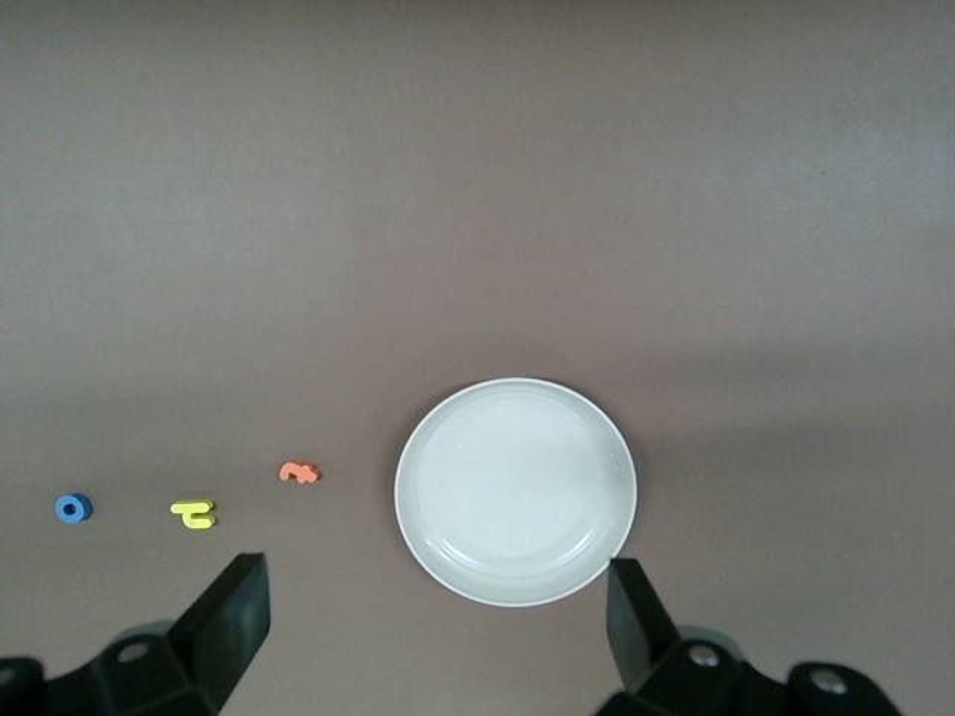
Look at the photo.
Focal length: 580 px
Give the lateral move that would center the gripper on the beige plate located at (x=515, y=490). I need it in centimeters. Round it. Maybe 4 cm right.
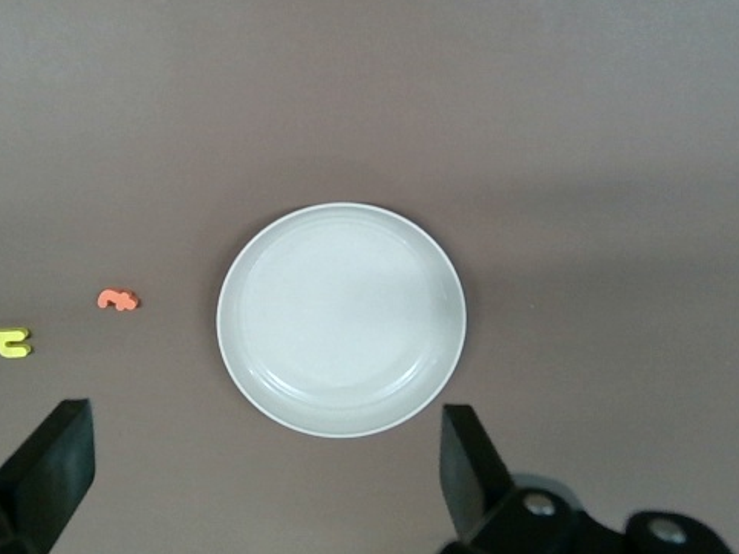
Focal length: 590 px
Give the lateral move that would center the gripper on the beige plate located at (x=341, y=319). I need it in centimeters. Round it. Maybe 4 cm right.
